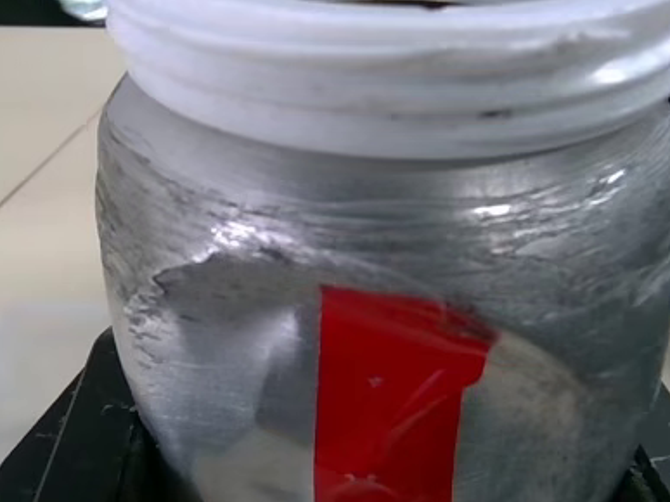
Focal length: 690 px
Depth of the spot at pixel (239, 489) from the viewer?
5.9 cm.
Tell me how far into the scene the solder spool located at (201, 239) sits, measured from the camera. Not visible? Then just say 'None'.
None
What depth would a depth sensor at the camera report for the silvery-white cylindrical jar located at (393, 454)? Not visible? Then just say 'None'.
5.5 cm.
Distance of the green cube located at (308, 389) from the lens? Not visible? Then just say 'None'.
None
